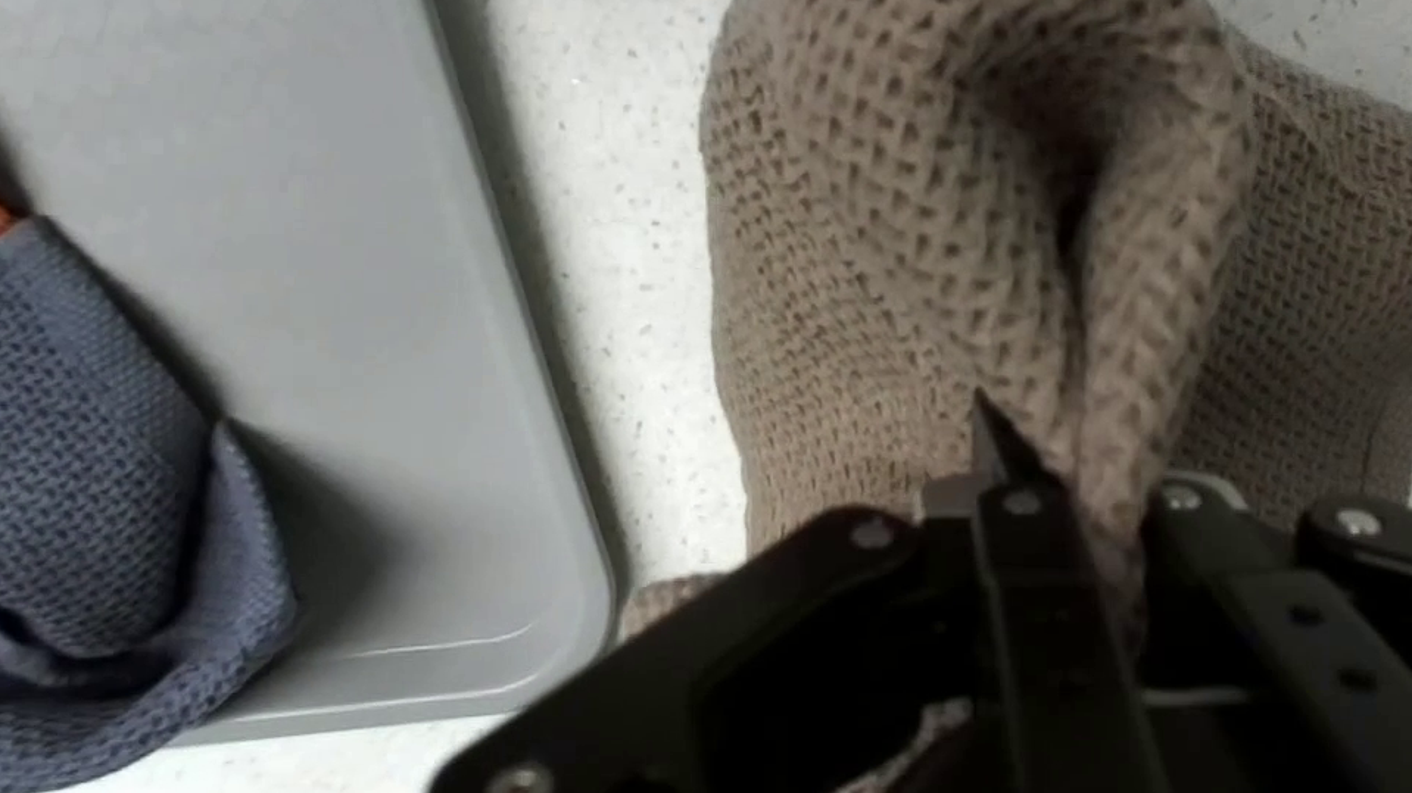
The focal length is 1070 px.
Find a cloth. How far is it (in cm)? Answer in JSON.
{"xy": [92, 589], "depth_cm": 32.3}
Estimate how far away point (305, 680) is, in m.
0.383
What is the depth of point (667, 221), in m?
0.311
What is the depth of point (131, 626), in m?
0.340
